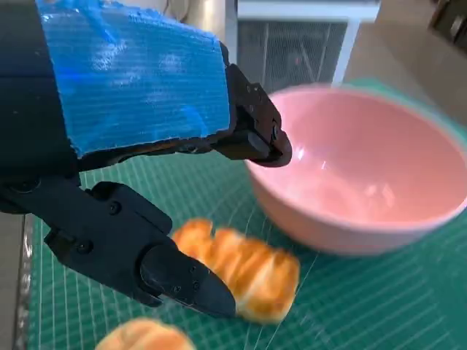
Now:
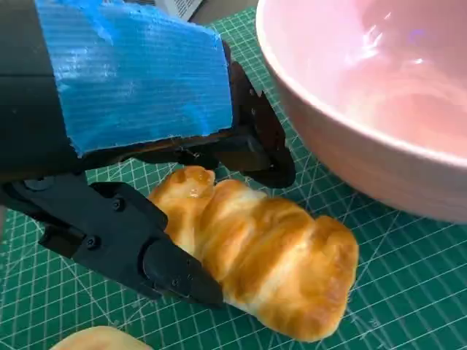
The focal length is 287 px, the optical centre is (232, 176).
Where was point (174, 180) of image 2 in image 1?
[189, 227]
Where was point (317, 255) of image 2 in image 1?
[277, 270]
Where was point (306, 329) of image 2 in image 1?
[274, 309]
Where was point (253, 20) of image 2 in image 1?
hidden
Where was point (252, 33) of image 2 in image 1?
hidden
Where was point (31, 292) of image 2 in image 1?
[65, 311]
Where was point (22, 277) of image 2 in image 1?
[55, 300]
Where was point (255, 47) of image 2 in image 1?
hidden
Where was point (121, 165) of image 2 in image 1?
hidden
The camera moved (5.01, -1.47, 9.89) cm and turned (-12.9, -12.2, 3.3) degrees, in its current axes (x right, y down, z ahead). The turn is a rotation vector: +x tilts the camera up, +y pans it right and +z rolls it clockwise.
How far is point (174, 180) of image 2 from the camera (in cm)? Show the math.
In image 1: (189, 227)
Lens distortion: small
With the camera's turn undone = (189, 227) rotated by (12.9, 12.2, -3.3) degrees = (252, 162)
Disparity in x = 252 - 174 = 78 px
Pixels from centre = 252 - 232 = 20 px
Depth = (focal length * move right - pixels from centre * move ahead) / disparity = (287 * 5.01 - 20 * 9.89) / 78 = (1437.87 - 197.8) / 78 = 1240.07 / 78 = 15.9 cm
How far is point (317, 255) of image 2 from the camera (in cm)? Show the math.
In image 1: (277, 270)
Lens distortion: small
With the camera's turn undone = (277, 270) rotated by (12.9, 12.2, -3.3) degrees = (343, 201)
Disparity in y = 201 - 255 = -54 px
Pixels from centre = 201 - 176 = 25 px
Depth = (focal length * move down - pixels from centre * move ahead) / disparity = (287 * (-1.47) - 25 * 9.89) / (-54) = (-421.89 - 247.25) / (-54) = -669.14 / (-54) = 12.4 cm
